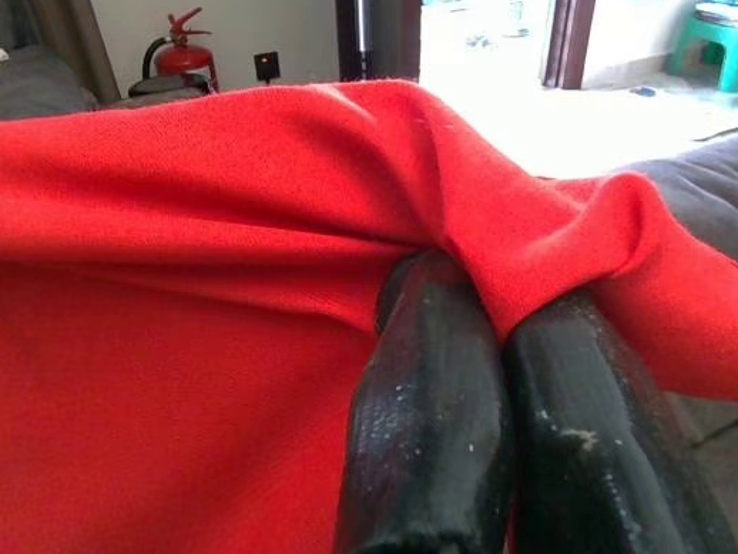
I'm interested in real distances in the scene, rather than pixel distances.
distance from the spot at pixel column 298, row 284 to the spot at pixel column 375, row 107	3.3 cm
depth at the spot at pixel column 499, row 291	6.5 cm
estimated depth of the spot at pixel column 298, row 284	10.2 cm
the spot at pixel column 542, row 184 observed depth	7.6 cm
